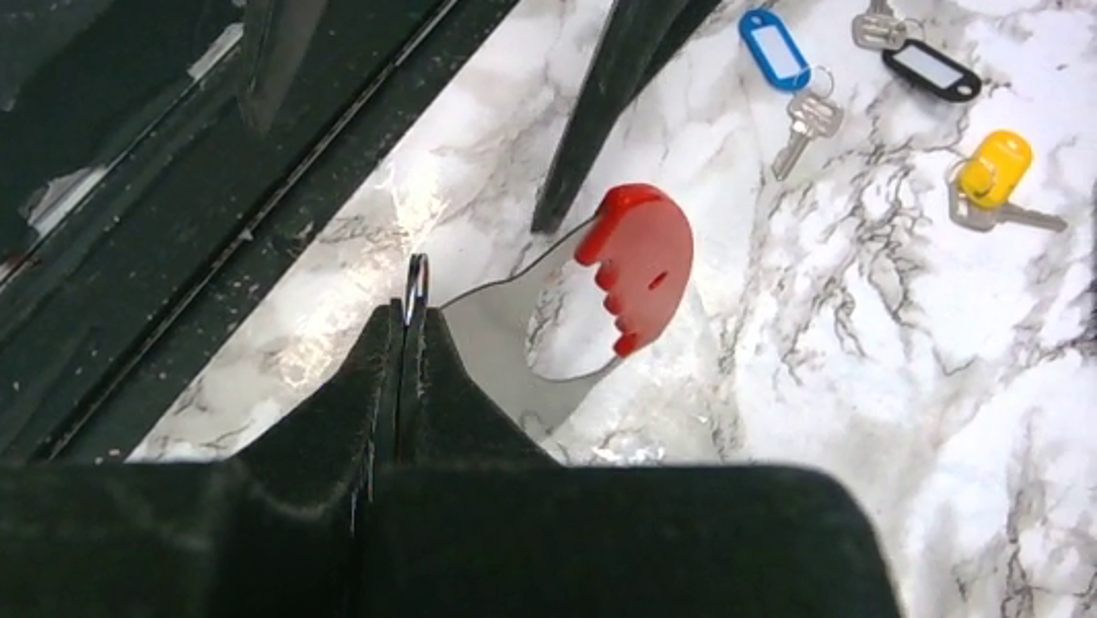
**Question:** The yellow-tagged key near column 999, row 165 — how wide is it in reality?
**Answer:** 2.4 centimetres

**Question:** Measure the yellow-tagged key near column 999, row 165 to the blue-tagged key near column 770, row 42, straight line.
**Answer:** 11.8 centimetres

